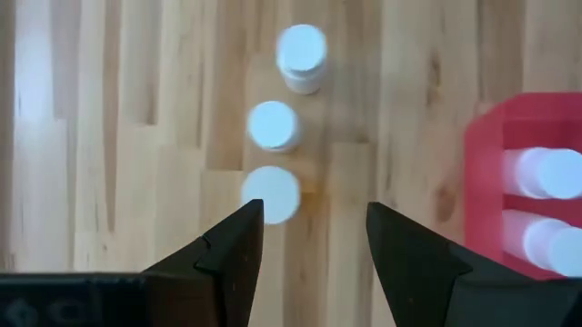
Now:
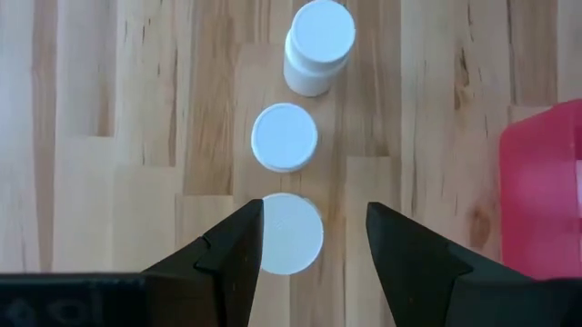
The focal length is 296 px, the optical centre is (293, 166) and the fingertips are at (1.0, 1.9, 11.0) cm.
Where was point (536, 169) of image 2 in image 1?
[483, 156]
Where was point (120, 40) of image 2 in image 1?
[163, 54]
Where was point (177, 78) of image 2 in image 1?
[203, 81]
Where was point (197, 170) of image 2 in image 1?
[216, 150]
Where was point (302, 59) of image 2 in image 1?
[288, 68]
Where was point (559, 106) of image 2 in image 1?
[500, 104]
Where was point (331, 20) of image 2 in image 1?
[306, 40]
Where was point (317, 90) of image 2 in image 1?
[307, 90]
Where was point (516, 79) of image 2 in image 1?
[483, 79]
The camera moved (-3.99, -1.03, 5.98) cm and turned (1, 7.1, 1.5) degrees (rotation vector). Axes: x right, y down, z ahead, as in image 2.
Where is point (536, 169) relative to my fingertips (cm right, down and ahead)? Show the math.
In image 1: (483, 156)
Lens distortion: small
With the camera's turn undone = (483, 156) rotated by (-1, -7.1, -1.5) degrees = (434, 157)
Disparity in x = 434 - 536 = -102 px
Pixels from centre = 434 - 293 = 141 px
Depth = (focal length · move right - pixels from centre · move ahead) / disparity = (296 · (-3.99) - 141 · 5.98) / (-102) = (-1181.04 - 843.18) / (-102) = -2024.22 / (-102) = 19.8 cm
Right of the camera ≈ 16.6 cm
Down from the camera ≈ 0.2 cm
Offset = (right, down, depth) - fingertips = (16.6, 0.2, 19.8) - (1.0, 1.9, 11.0) = (15.6, -1.7, 8.8) cm
Between the fingers? no
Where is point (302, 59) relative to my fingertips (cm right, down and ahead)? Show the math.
In image 1: (288, 68)
Lens distortion: small
With the camera's turn undone = (288, 68) rotated by (-1, -7.1, -1.5) degrees = (249, 73)
Disparity in x = 249 - 302 = -53 px
Pixels from centre = 249 - 293 = -44 px
Depth = (focal length · move right - pixels from centre · move ahead) / disparity = (296 · (-3.99) - (-44) · 5.98) / (-53) = (-1181.04 - (-263.12)) / (-53) = -917.92 / (-53) = 17.3 cm
Right of the camera = (x - centre x) · depth / focal length = (302 - 293) · 17.3 / 296 = 0.5 cm
Down from the camera = (y - centre y) · depth / focal length = (59 - 166) · 17.3 / 296 = -6.3 cm
Offset = (right, down, depth) - fingertips = (0.5, -6.3, 17.3) - (1.0, 1.9, 11.0) = (-0.5, -8.2, 6.3) cm
Between the fingers? no
